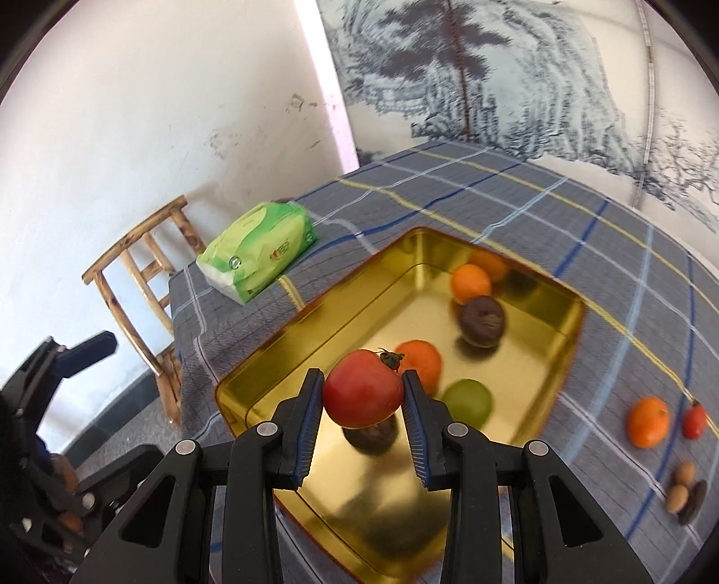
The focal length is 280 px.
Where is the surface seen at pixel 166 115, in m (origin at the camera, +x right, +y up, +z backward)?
(-0.612, 0.597, -0.551)

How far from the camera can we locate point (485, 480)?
0.055 m

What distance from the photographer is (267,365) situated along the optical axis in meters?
0.198

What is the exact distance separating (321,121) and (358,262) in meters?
0.918

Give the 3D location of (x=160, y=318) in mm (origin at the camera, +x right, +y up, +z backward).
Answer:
(-609, -43, -682)

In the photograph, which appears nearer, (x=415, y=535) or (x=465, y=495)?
(x=465, y=495)

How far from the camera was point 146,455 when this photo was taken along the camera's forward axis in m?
0.081

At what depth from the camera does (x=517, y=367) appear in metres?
0.191

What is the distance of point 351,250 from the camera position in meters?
0.313

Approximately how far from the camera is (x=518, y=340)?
206mm

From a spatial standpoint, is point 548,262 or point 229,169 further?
point 229,169

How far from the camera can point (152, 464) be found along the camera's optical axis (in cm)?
8.3

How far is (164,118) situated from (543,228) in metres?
1.022

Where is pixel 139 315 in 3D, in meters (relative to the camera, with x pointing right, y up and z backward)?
(-0.803, -0.038, -0.767)

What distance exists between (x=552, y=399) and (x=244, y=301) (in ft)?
0.982

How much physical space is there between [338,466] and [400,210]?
33.0 centimetres

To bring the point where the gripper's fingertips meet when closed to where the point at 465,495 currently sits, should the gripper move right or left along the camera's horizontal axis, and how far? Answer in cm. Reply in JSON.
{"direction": "right", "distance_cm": 2.4}

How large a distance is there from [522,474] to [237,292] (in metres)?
0.297

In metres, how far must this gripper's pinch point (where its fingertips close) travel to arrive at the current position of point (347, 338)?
0.112

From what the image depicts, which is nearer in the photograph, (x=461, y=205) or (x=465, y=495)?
(x=465, y=495)

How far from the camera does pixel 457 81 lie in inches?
20.51

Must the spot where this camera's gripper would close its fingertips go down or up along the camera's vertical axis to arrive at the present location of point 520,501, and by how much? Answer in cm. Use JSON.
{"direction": "down", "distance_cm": 2.0}

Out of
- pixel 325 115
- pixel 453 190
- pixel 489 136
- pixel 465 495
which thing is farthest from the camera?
pixel 325 115

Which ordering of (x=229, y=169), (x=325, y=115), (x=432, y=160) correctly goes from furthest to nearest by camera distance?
(x=325, y=115) > (x=229, y=169) > (x=432, y=160)

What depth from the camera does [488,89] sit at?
483mm

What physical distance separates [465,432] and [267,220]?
1.018 ft

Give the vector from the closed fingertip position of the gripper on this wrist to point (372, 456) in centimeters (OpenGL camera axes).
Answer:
(0.7, -6.8, -4.1)
